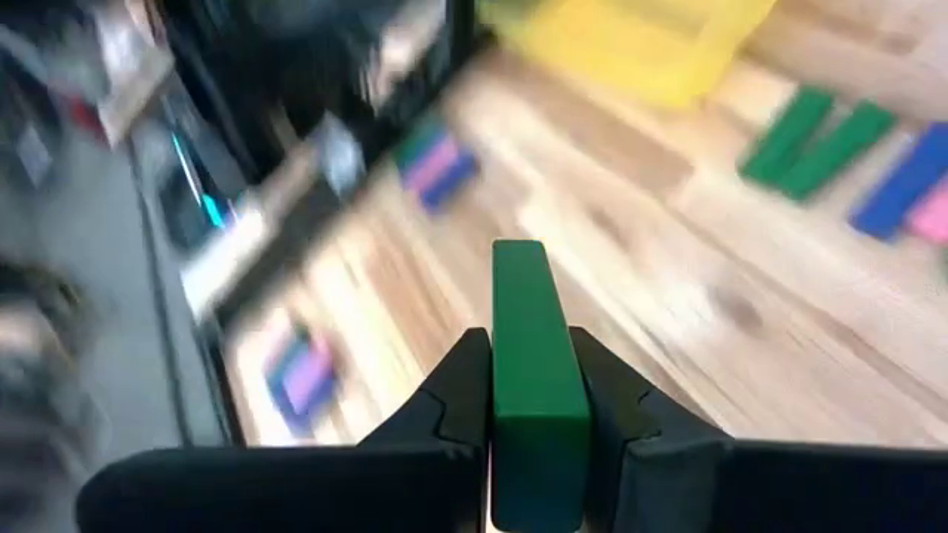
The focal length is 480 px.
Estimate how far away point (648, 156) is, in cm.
40.5
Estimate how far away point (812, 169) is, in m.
0.321
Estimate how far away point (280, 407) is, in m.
0.541
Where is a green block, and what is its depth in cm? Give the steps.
Pixel: (529, 369)
Edge pixels: (491, 385), (585, 389)
Span in the image = √((585 − 491)² + (389 − 385)²) = 94 px
Actual span ≈ 1.5 cm
Depth = focal length × actual span / span in the image = 480 × 1.5 / 94 = 7.7 cm
